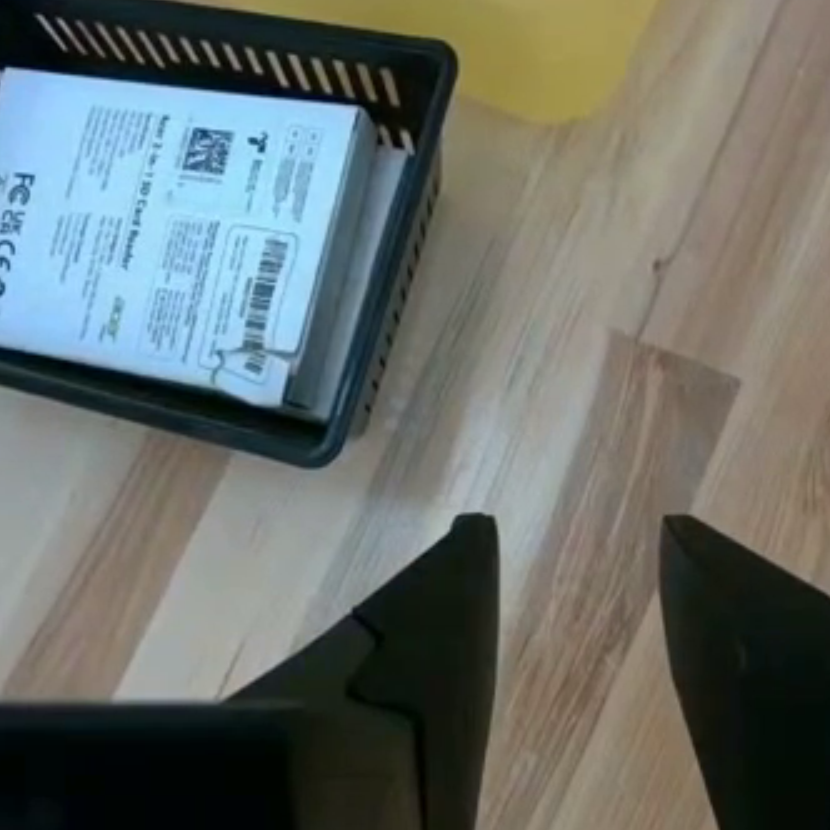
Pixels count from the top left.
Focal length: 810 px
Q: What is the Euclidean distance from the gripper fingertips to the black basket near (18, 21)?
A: approx. 24.3 centimetres
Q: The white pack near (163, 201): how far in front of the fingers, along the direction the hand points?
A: approx. 13.5 centimetres
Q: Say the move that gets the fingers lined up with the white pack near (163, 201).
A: left by 10.8 centimetres and up by 3.4 centimetres
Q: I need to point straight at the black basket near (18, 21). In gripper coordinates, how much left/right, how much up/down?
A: left by 15.7 centimetres and up by 8.4 centimetres
